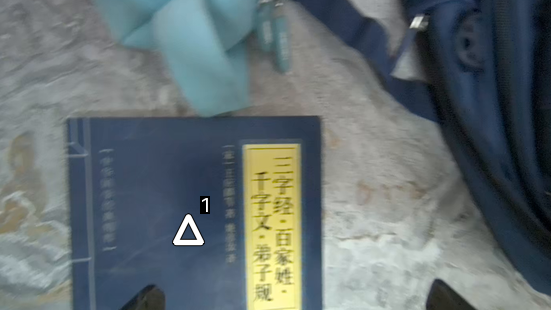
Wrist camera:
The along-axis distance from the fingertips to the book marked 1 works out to 5.2 centimetres.
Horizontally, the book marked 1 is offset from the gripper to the left.
